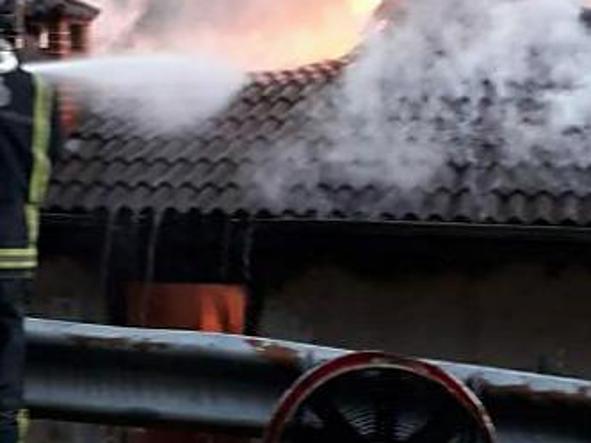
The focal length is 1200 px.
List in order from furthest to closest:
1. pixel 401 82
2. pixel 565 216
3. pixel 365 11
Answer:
pixel 365 11, pixel 401 82, pixel 565 216

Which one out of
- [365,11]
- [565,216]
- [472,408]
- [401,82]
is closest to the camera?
[472,408]

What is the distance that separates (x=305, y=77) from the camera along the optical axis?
33.5 ft

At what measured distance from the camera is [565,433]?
13.4ft

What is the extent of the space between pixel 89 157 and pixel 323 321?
2246mm

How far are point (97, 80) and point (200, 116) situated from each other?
4.40ft

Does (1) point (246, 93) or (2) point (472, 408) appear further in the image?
(1) point (246, 93)

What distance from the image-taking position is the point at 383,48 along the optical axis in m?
9.86

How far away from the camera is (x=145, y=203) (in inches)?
342

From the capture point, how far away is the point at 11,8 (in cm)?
400

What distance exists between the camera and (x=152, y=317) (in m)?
9.37

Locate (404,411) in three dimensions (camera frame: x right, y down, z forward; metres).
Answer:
(0.36, 0.63, 4.00)

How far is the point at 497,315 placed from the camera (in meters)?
8.39

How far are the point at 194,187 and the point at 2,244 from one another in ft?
15.9

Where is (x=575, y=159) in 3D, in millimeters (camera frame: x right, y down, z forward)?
(1986, -441, 8490)

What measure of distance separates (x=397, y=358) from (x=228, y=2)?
536 inches

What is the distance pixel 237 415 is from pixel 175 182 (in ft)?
15.2

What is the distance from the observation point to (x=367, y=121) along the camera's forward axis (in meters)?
9.06

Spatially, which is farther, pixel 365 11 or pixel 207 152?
pixel 365 11

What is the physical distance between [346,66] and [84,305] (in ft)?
9.43

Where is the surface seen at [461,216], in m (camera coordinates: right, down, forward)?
(1.10, -0.04, 7.94)

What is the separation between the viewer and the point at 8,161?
384 centimetres

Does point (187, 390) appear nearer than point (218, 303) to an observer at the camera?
Yes
